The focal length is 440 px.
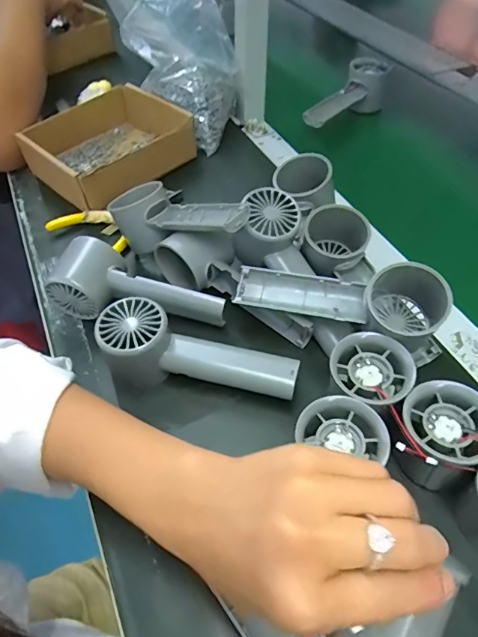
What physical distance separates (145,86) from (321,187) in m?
0.313

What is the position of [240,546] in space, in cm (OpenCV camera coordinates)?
(0.0, 8.5, 16.1)

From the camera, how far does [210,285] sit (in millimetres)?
402

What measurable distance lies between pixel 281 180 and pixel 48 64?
0.476 m

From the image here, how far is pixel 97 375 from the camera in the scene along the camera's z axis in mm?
357

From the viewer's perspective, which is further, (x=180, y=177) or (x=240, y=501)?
(x=180, y=177)

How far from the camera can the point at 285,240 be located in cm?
37.0

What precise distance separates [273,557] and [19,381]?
19.4cm

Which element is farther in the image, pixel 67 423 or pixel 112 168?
pixel 112 168

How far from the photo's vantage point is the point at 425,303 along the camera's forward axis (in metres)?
0.351

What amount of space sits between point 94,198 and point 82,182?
3.0cm

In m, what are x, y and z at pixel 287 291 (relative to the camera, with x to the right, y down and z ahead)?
(0.039, -0.022, 0.354)

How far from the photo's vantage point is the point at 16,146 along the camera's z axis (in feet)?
1.692

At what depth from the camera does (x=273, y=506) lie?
0.533ft

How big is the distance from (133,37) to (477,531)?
1.980 ft

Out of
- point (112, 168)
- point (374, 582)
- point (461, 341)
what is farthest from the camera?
point (112, 168)

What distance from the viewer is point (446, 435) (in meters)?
0.275

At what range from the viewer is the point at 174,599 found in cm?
26.3

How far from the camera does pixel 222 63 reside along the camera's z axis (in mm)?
566

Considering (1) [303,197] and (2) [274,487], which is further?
(1) [303,197]

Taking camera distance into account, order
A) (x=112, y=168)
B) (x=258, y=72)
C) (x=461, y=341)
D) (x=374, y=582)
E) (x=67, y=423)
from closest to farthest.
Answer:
(x=374, y=582), (x=67, y=423), (x=461, y=341), (x=112, y=168), (x=258, y=72)

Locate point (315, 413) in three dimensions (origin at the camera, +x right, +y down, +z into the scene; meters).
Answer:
(0.050, 0.062, 0.286)

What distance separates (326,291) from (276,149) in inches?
11.64
